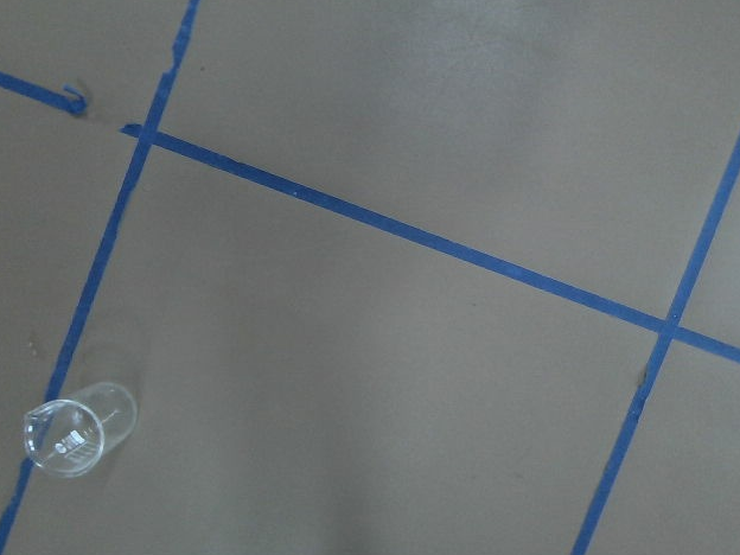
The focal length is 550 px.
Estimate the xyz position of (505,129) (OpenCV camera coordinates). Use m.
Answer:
(0.097, -0.106, 0.393)

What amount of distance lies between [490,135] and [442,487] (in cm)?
25.9

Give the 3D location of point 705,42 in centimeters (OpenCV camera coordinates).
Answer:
(24.0, -16.9, 39.0)

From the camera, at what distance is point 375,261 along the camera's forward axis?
0.397 meters

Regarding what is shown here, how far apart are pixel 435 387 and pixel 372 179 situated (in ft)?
0.517

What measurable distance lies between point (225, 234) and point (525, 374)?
24.0 centimetres

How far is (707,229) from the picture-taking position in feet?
1.298

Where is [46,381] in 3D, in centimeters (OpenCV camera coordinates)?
(-23.6, 7.6, 40.1)

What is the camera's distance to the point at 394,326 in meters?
0.399

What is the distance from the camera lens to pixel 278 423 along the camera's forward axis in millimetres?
402

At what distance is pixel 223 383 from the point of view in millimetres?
400

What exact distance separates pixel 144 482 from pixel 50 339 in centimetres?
12.4

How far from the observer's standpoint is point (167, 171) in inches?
15.50

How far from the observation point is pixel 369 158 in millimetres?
393

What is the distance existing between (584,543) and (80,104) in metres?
0.487

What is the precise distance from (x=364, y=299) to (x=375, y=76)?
160 mm

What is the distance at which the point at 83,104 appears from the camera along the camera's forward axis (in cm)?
39.2

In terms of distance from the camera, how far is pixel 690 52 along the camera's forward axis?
390 millimetres
